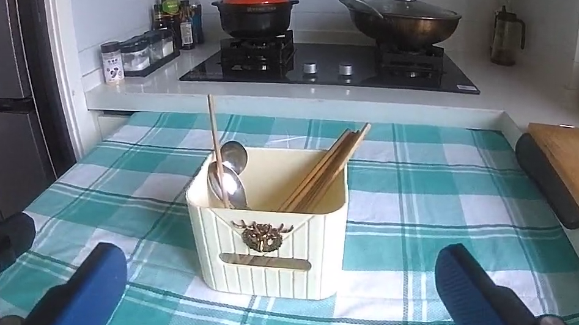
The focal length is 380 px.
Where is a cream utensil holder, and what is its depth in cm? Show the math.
Pixel: (304, 266)
Edges: (191, 220), (345, 226)
Span in the image = √((345 - 191)² + (226 - 220)²) = 154 px
Physical span ≈ 15.3 cm
Distance = focal length × physical span / span in the image = 380 × 15.3 / 154 = 37.8 cm
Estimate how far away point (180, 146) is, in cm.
73.4
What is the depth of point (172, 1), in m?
1.203
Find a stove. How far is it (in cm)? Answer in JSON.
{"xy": [277, 60], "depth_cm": 102.6}
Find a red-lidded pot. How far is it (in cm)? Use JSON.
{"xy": [256, 13], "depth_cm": 97.9}
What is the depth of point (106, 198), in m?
0.572
